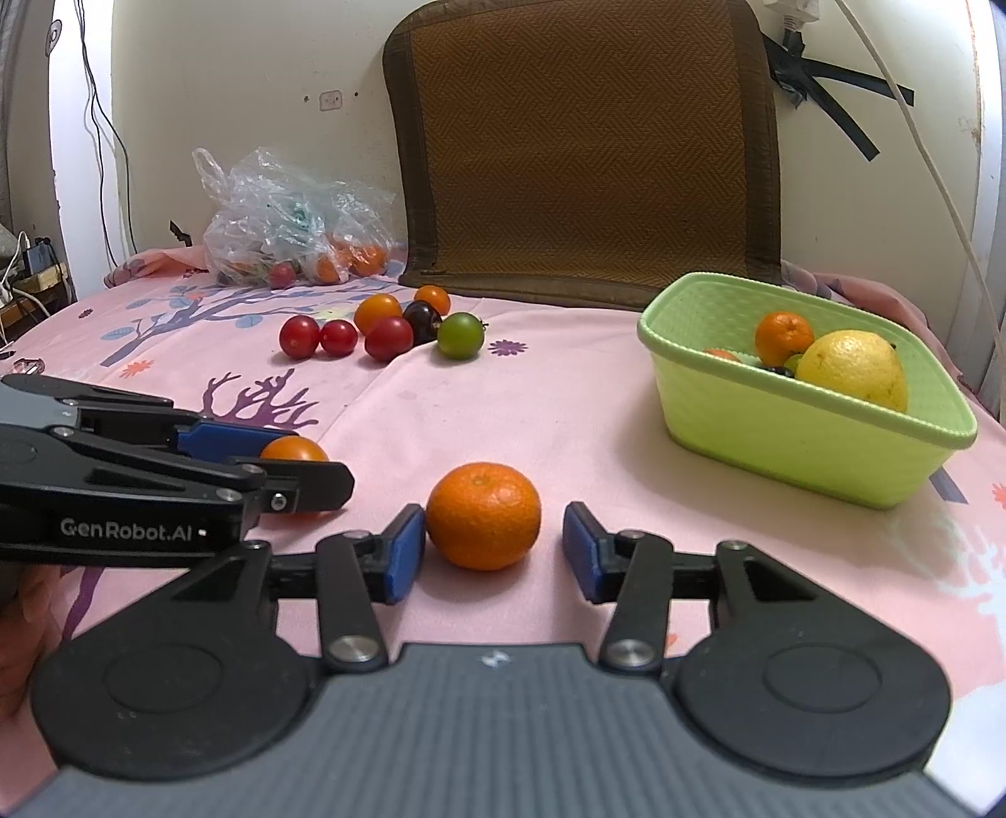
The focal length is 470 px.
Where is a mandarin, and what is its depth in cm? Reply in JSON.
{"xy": [483, 515], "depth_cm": 13.8}
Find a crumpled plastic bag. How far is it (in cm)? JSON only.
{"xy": [290, 227], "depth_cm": 45.2}
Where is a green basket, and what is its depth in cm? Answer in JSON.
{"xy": [786, 435], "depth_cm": 16.2}
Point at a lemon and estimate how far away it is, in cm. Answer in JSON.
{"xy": [854, 370], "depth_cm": 16.0}
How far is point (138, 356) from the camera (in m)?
0.315
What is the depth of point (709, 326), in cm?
29.5
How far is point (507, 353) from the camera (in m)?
0.296
